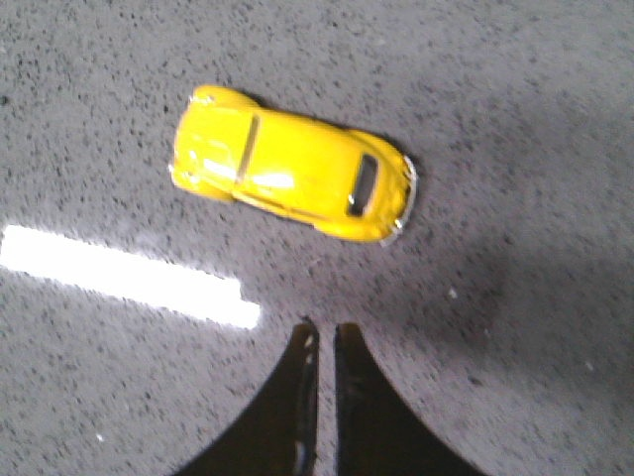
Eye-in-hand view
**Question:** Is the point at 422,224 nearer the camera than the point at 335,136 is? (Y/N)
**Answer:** N

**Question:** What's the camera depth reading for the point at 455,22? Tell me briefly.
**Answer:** Roughly 22.9 centimetres from the viewpoint.

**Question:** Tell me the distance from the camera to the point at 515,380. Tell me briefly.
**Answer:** Roughly 22.7 centimetres from the viewpoint.

